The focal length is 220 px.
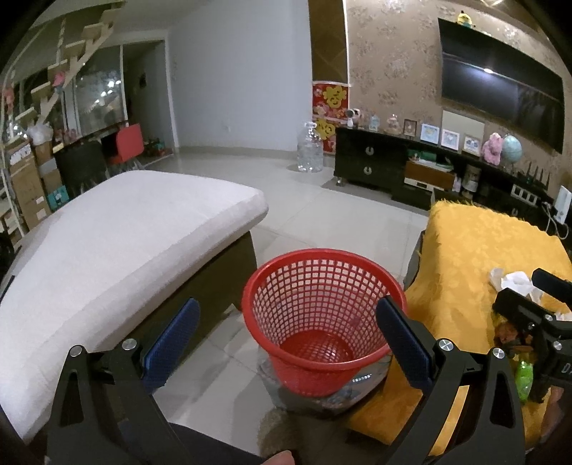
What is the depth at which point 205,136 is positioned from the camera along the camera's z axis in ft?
8.816

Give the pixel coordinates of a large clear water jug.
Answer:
(309,150)

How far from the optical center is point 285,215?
1.255 meters

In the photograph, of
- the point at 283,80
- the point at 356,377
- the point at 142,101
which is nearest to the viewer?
the point at 356,377

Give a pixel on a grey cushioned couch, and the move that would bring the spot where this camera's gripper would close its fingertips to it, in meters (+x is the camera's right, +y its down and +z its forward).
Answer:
[118, 236], offset (-0.338, -0.038, 0.220)

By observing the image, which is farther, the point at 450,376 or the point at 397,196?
the point at 397,196

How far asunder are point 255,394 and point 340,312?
1.174 feet

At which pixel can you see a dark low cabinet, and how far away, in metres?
[372,161], 1.335 metres

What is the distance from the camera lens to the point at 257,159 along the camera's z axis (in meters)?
2.235

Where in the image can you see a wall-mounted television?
[501,86]

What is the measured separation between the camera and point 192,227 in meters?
0.387

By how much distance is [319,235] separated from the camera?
1082 millimetres

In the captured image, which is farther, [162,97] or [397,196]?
[162,97]

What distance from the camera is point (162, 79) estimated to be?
2447 millimetres

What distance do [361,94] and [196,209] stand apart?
1.725 meters

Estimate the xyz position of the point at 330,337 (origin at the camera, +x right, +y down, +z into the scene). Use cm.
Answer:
(8.4, 19.1, 39.3)

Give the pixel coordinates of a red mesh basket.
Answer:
[324,322]

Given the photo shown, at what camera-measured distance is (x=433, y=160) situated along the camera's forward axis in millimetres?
1172

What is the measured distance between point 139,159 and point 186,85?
168.0 centimetres

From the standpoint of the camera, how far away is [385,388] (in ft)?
0.893

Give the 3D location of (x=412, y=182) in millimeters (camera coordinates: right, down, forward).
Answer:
(847, -375, 1284)

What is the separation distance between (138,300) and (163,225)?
0.515 feet
